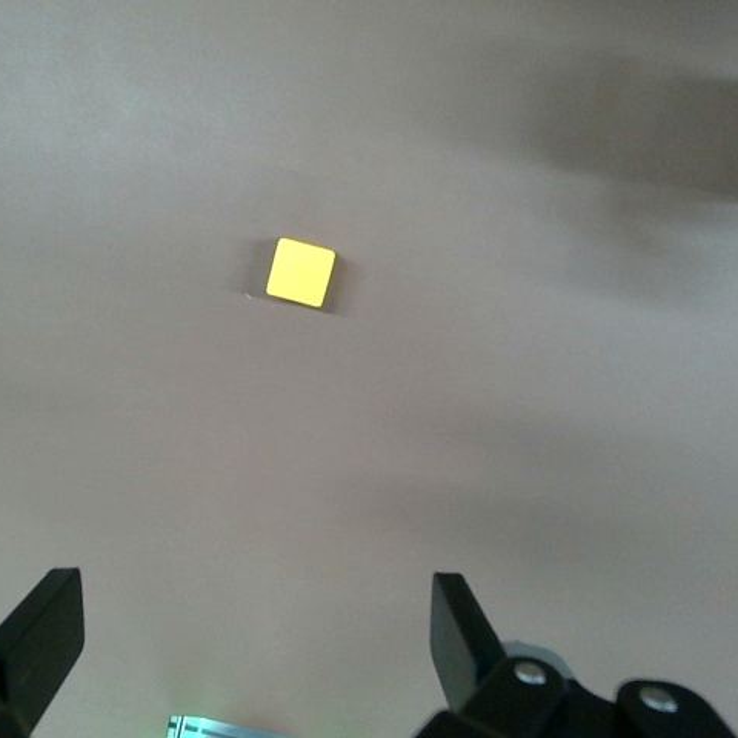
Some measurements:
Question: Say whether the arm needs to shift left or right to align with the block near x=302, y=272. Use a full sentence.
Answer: To bring the tool in line with the block near x=302, y=272, nudge it right.

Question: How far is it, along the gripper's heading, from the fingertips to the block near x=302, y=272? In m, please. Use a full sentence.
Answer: Ignoring sideways offset, the block near x=302, y=272 is ahead of the fingertips along the gripper's pointing direction by 0.362m.

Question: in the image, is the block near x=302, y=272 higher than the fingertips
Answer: Yes.

